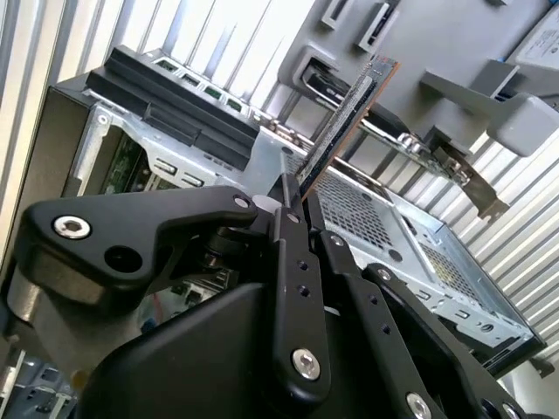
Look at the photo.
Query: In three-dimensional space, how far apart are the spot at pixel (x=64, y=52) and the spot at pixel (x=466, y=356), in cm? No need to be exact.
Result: 36
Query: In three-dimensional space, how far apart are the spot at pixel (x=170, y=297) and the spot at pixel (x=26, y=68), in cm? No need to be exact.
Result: 29
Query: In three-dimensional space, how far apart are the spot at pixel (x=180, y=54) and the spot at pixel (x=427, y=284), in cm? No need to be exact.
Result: 27
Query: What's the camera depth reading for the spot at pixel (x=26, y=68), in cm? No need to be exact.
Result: 30
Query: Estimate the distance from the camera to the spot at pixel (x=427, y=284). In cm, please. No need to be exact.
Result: 22
